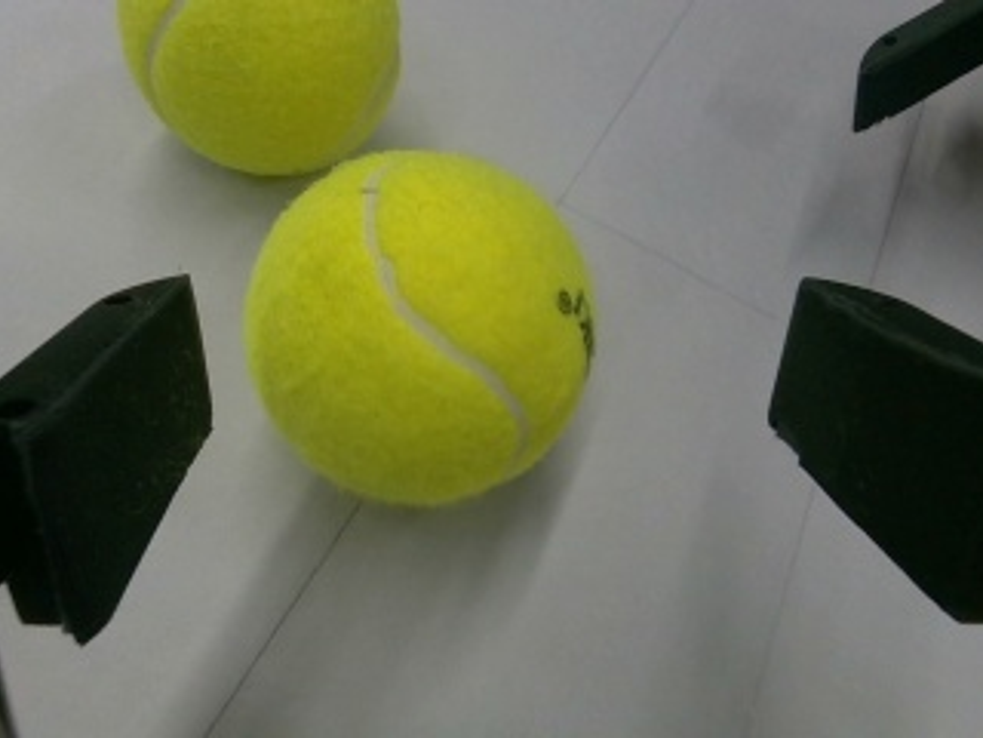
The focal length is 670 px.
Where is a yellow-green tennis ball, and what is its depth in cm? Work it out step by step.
Location: (265, 75)
Edges: (142, 87), (391, 87)
Apparent span = 391 - 142 = 249 px
Real span ≈ 5.8 cm
Depth = focal length · real span / apparent span = 670 · 5.8 / 249 = 15.6 cm
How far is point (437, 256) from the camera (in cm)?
10.0
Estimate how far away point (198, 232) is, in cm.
17.4
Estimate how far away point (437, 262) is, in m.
0.100
